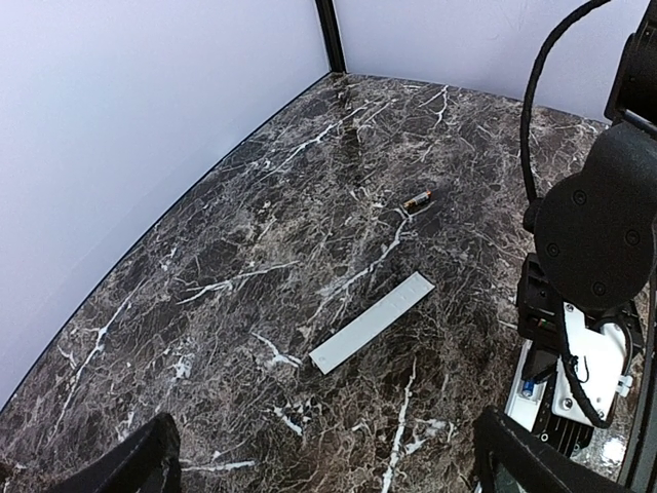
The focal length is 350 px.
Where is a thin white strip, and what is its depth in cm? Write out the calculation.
Pixel: (397, 302)
Edge pixels: (316, 365), (426, 280)
Apparent span = √((426 - 316)² + (365 - 280)²) = 139 px
Real span ≈ 14.8 cm
Distance from the camera = focal length × real span / apparent span = 350 × 14.8 / 139 = 37.3 cm
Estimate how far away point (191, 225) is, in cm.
52.6
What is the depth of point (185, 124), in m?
0.569
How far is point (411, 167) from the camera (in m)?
0.505
